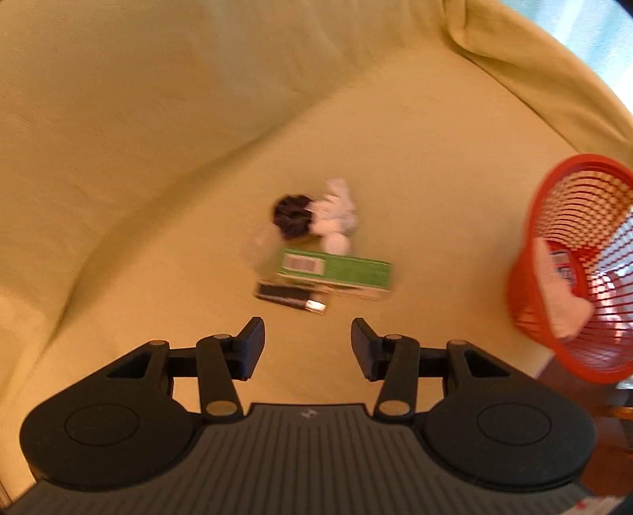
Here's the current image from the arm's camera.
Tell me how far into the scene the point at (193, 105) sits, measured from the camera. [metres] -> Around 0.277 m.
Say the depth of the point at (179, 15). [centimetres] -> Close to 18.0 cm.
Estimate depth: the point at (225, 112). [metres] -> Around 0.323 m.
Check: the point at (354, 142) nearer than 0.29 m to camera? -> nope
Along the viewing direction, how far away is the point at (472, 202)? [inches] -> Depth: 14.6 in.
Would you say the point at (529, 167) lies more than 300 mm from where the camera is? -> yep
